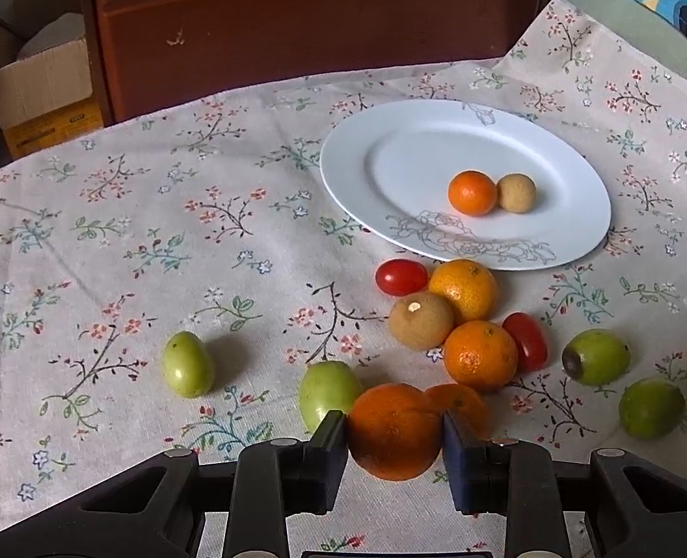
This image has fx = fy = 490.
Which is closer: pixel (x=481, y=274), the plate at pixel (x=567, y=239)?
Pixel (x=481, y=274).
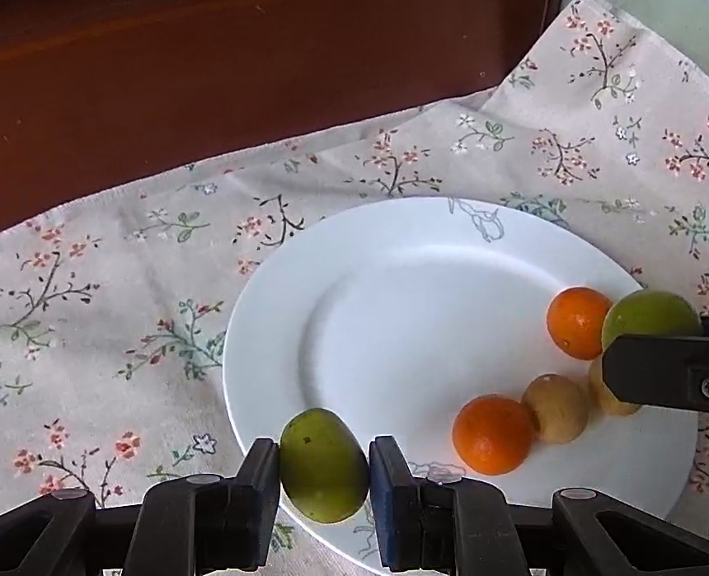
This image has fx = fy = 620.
Which is closer: pixel (x=568, y=115), the white plate at pixel (x=329, y=313)?
The white plate at pixel (x=329, y=313).
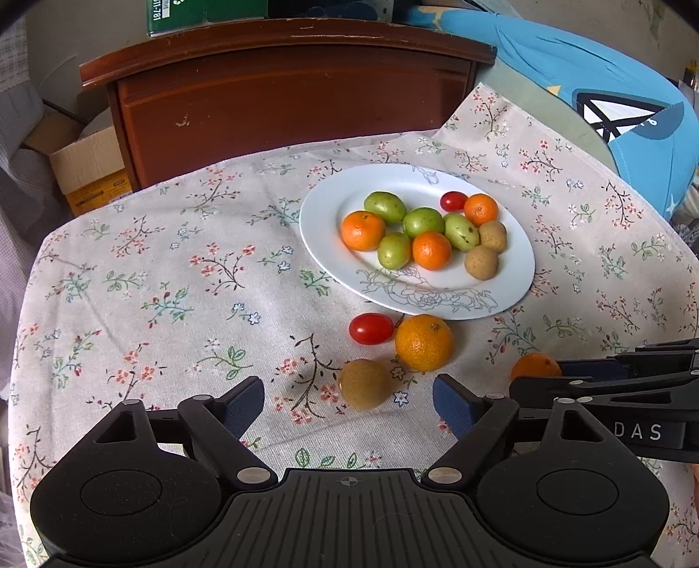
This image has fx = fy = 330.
Which is closer: the brown fruit at pixel (x=365, y=383), the cherry tomato at pixel (x=371, y=328)?
The brown fruit.
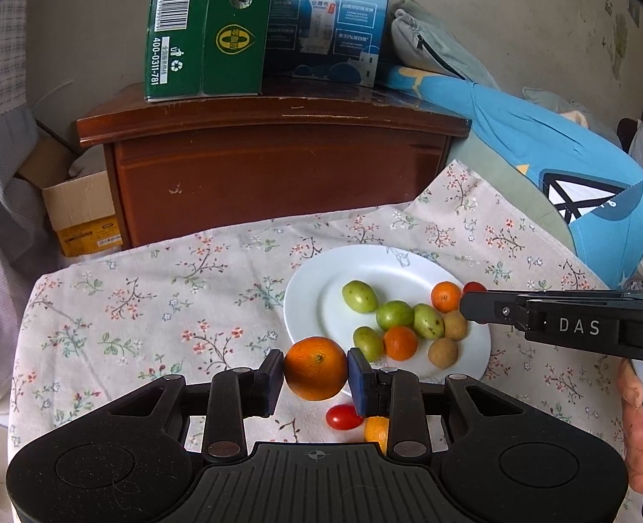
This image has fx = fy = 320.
Which is closer: the blue box at pixel (x=330, y=28), the white plate at pixel (x=309, y=301)?
The white plate.
